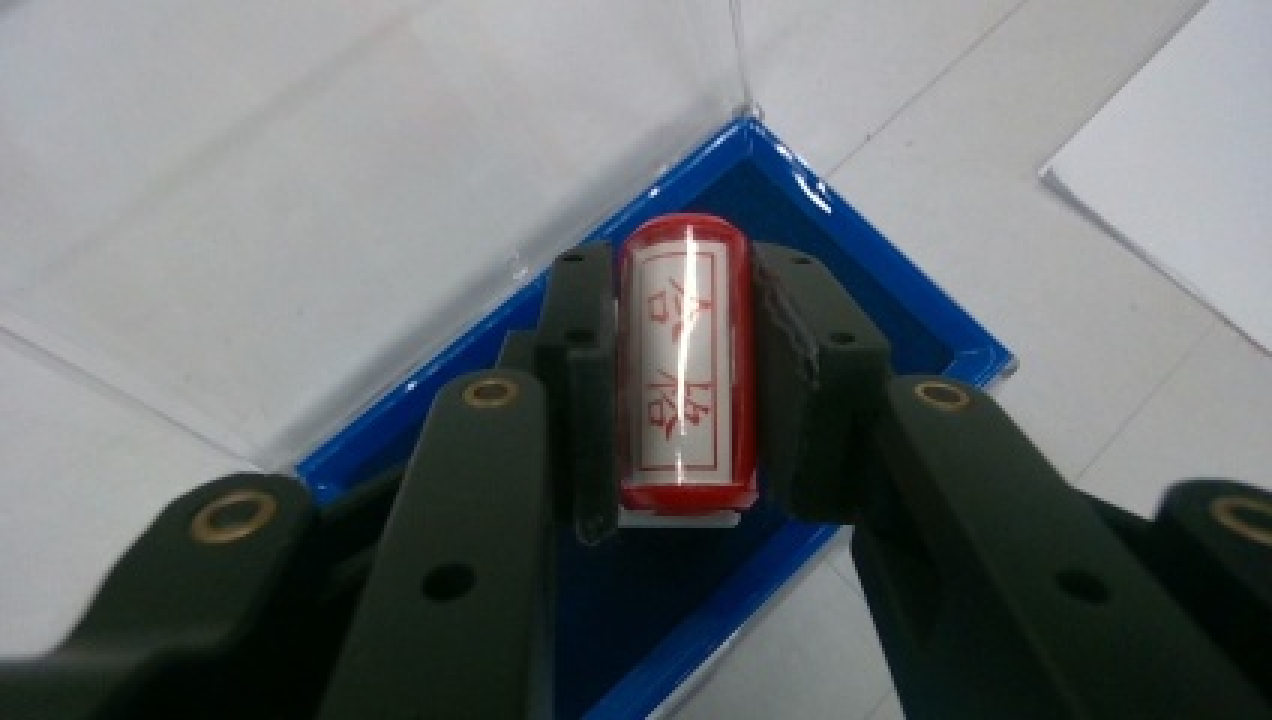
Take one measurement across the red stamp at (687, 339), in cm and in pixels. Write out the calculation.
Real size ≈ 4.8 cm
Edges: (687, 214), (687, 517)
Size in the image = 517 - 214 = 303 px
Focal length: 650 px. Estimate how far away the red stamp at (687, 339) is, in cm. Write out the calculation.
Depth = focal length · real size / size in the image = 650 · 4.8 / 303 = 10.3 cm
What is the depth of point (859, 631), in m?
0.14
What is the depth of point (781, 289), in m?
0.10
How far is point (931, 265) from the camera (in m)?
0.16
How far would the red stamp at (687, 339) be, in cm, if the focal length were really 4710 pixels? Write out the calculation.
Depth = focal length · real size / size in the image = 4710 · 4.8 / 303 = 74.6 cm
